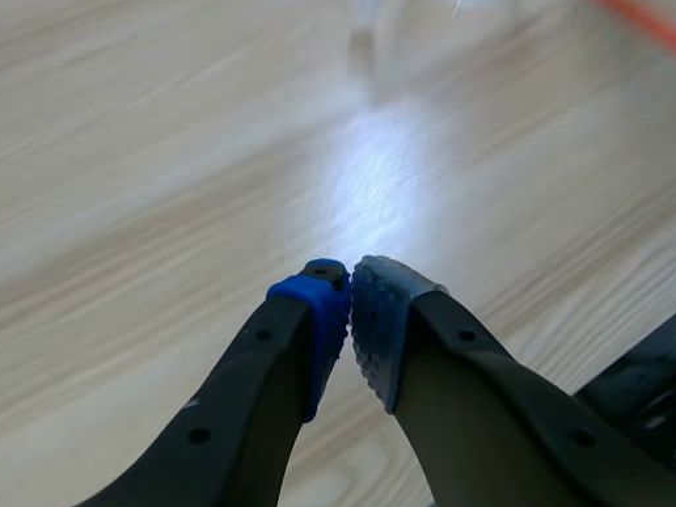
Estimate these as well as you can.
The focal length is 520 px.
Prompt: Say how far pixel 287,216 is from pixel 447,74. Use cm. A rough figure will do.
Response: Straight line: 16 centimeters.

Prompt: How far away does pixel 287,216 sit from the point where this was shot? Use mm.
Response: It's about 289 millimeters away.

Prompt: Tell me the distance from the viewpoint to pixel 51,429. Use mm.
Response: It's roughly 224 millimeters from the lens.

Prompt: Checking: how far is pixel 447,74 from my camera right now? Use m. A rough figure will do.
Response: Looks like 0.35 meters.

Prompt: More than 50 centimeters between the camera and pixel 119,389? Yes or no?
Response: No.

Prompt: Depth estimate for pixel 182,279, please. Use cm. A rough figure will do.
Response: That's 27 centimeters.

